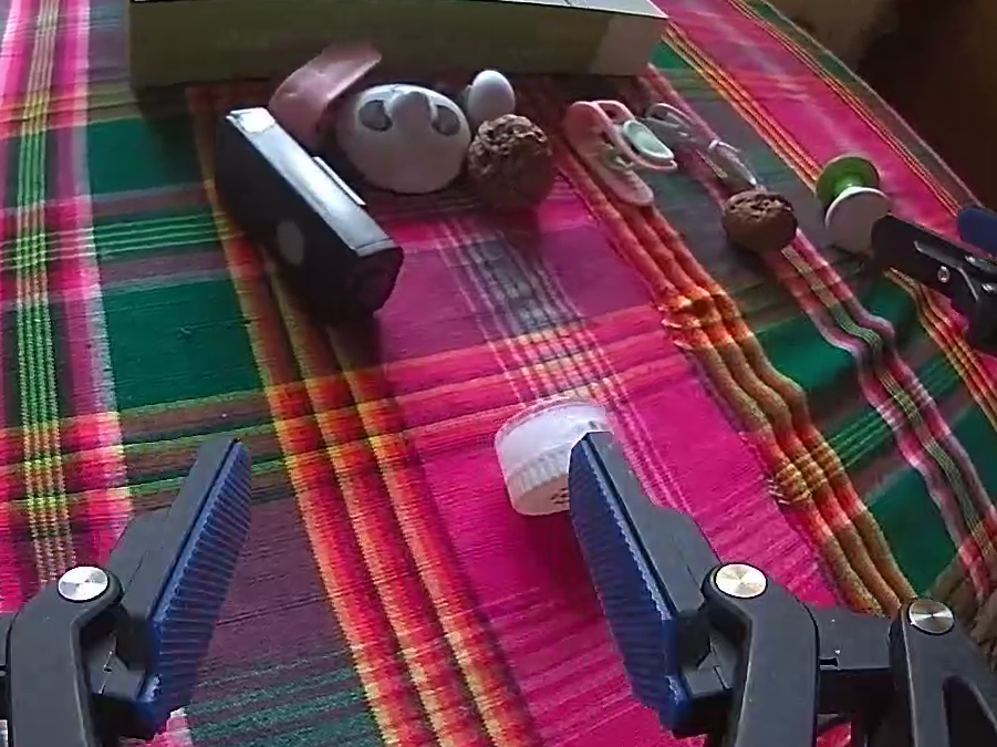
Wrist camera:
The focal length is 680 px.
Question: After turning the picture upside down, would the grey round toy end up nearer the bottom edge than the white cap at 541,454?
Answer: yes

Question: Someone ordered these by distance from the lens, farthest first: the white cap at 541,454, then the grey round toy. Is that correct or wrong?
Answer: wrong

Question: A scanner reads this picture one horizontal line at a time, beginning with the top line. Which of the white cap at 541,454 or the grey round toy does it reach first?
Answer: the grey round toy

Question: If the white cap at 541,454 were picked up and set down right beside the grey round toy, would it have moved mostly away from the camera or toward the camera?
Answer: away from the camera

